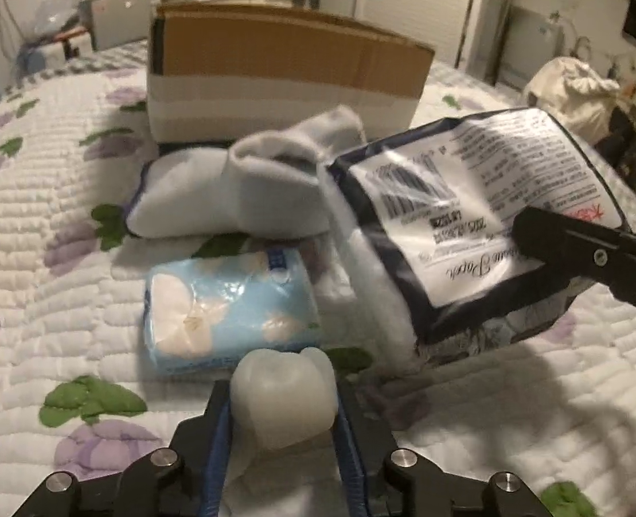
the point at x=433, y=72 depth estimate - 531 millimetres
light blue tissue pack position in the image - x=226, y=313
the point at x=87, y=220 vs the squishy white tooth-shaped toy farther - The point at x=87, y=220
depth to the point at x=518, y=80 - 2577 millimetres
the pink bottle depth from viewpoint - No pink bottle visible
